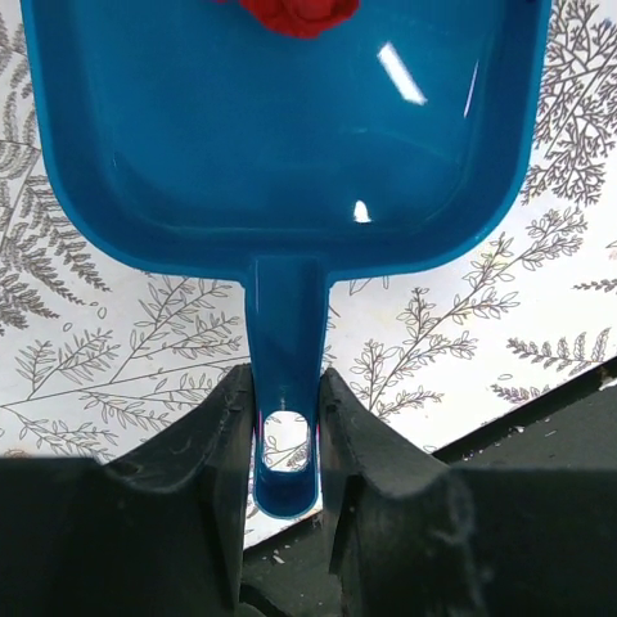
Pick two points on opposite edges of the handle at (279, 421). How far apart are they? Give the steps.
True span ≈ 7.4 cm
Endpoints: (274, 517), (289, 258)
Apparent span = √((289 - 274)² + (517 - 258)²) = 259 px
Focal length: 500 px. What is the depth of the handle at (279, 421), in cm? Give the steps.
Depth = focal length · true span / apparent span = 500 · 7.4 / 259 = 14.3 cm
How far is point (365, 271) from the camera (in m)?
0.126
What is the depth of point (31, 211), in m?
0.174
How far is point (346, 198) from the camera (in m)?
0.145
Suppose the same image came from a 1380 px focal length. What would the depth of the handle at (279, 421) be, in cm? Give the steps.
Depth = focal length · true span / apparent span = 1380 · 7.4 / 259 = 39.4 cm
